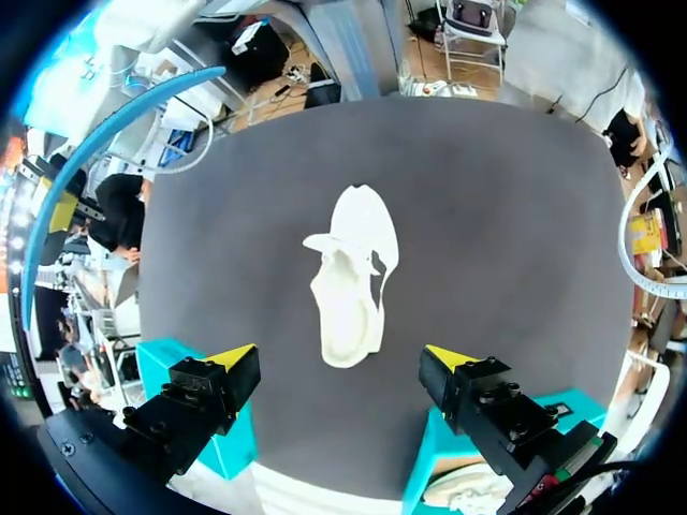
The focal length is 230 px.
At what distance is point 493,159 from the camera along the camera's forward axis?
0.34 metres

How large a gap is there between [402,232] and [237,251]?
1.185ft

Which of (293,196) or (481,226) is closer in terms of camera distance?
(481,226)

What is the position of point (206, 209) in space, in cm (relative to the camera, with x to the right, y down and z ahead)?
(-37.3, -14.7, 53.8)

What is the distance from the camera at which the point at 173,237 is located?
1.922ft

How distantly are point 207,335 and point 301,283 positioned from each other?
0.32 m

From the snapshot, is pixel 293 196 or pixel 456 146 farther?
pixel 293 196

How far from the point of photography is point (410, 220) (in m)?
0.38

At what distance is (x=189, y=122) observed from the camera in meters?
1.43

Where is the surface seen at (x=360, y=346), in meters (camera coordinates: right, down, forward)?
(0.026, 0.115, 0.299)

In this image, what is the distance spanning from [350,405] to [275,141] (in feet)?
2.02

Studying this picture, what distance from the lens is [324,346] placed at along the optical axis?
29.9 centimetres

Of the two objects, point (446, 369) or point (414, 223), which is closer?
point (446, 369)

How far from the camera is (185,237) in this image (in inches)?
22.10

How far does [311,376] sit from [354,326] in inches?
7.22

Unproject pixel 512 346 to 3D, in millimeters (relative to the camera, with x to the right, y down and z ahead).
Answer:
(307, 149, 302)

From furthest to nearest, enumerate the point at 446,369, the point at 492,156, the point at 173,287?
the point at 173,287 → the point at 492,156 → the point at 446,369

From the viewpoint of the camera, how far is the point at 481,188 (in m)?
0.34

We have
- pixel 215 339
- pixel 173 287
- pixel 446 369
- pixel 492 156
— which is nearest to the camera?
pixel 446 369

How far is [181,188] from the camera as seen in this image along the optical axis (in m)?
0.60

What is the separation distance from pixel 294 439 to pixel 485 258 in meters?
0.56

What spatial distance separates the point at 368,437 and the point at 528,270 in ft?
1.46

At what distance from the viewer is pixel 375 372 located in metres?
0.37
